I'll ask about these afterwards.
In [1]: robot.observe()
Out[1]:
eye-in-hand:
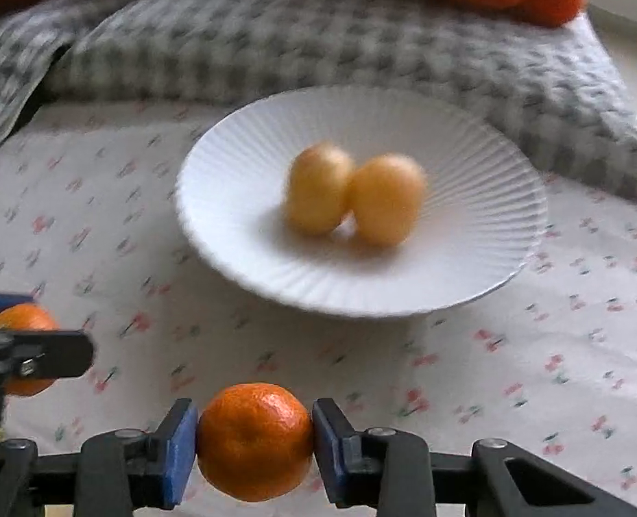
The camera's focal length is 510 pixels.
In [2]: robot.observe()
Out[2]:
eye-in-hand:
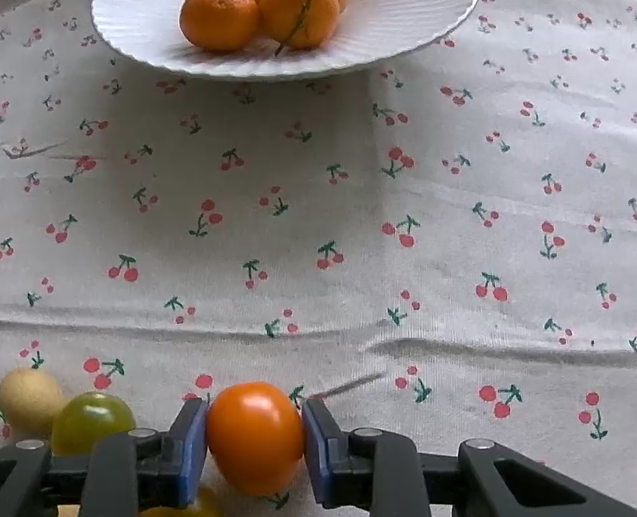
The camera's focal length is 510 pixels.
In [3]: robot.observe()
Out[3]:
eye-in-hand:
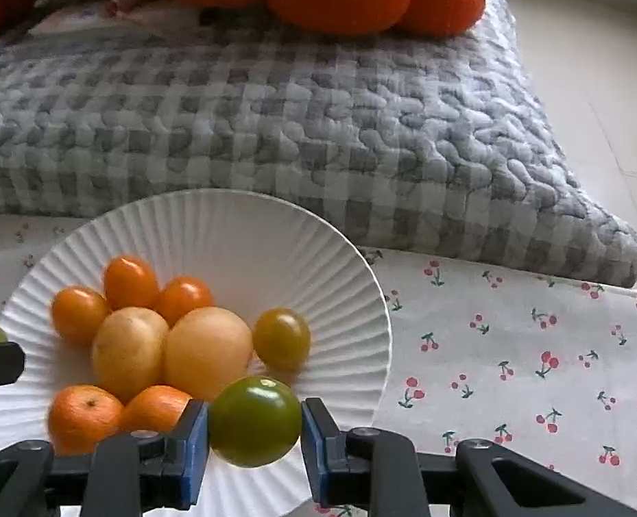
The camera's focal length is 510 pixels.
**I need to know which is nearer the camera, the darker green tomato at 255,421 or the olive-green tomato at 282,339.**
the darker green tomato

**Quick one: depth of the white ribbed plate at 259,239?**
~29.7 cm

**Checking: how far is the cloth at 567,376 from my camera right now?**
~27.4 cm

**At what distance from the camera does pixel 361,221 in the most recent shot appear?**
~32.7 cm

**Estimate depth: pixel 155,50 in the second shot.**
~22.0 cm

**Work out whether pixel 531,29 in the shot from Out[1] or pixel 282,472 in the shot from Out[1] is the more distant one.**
pixel 531,29 in the shot from Out[1]

